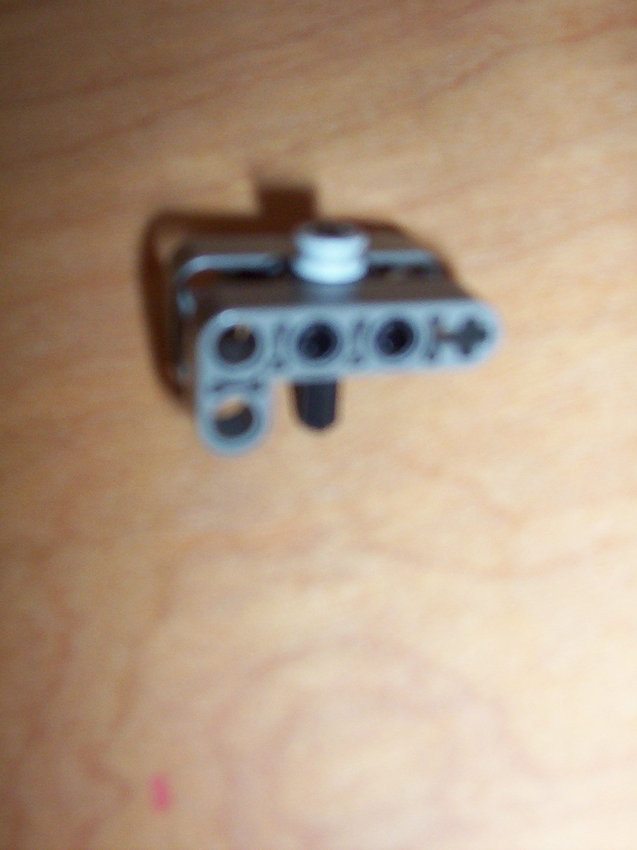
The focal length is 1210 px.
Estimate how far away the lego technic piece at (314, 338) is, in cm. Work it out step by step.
Opposite edges: (181, 386), (480, 301)
Physical span ≈ 3.4 cm
Span in pixels = √((480 − 181)² + (386 − 301)²) = 311 px
Depth = focal length × physical span ÷ span in pixels = 1210 × 3.4 ÷ 311 = 13.2 cm
